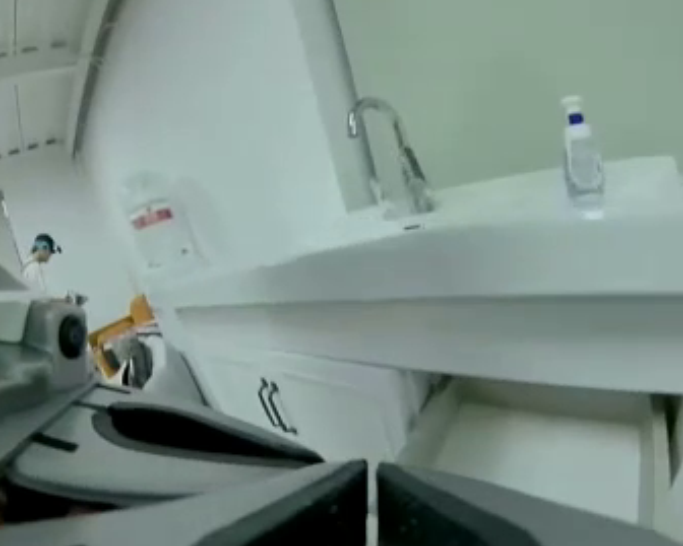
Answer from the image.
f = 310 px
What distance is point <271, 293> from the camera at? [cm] Close to 36.1 centimeters.
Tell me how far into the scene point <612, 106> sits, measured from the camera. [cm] Somewhere near 47.8 centimeters.
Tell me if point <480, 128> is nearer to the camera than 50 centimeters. no
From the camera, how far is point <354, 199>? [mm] Depth: 890 millimeters.
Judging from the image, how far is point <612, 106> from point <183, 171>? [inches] They're about 63.8 inches apart.
